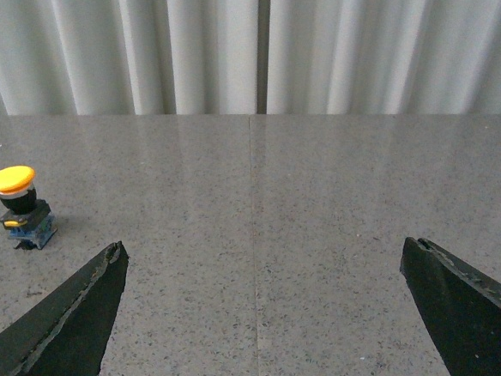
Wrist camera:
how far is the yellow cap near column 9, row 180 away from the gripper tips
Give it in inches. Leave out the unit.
11.3
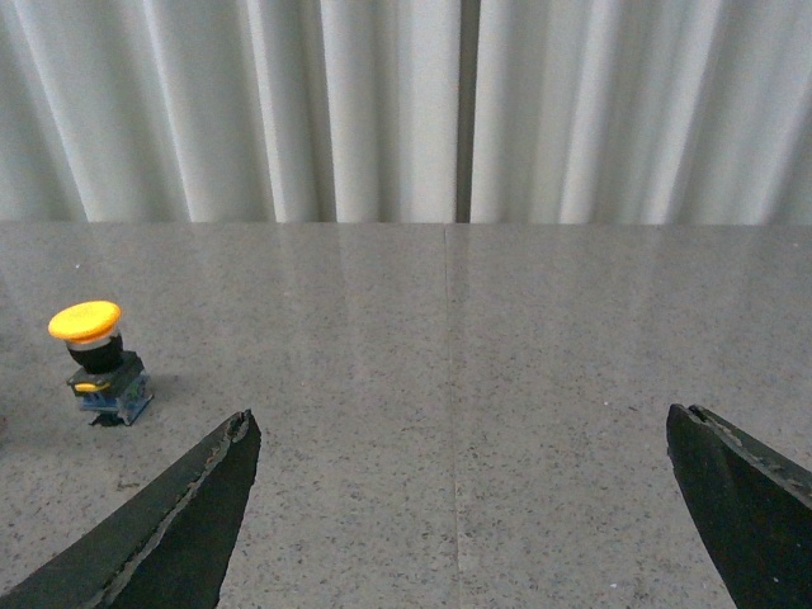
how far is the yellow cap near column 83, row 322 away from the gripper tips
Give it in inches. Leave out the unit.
11.2
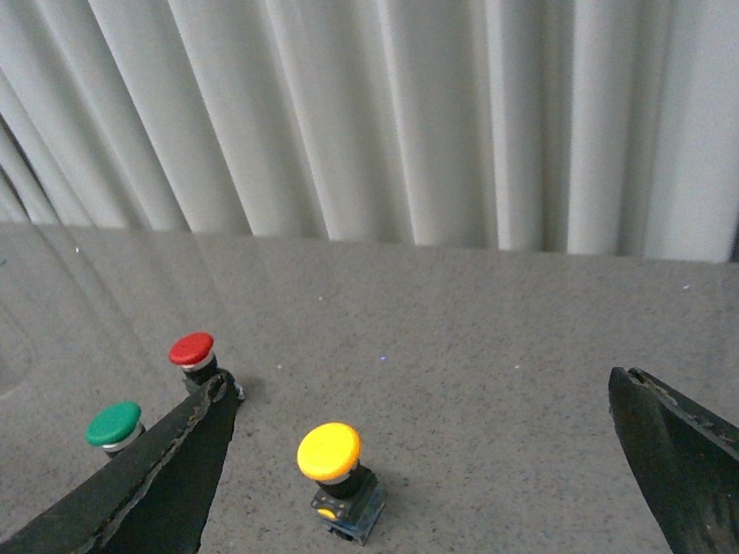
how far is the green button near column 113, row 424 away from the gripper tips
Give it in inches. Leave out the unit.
12.2
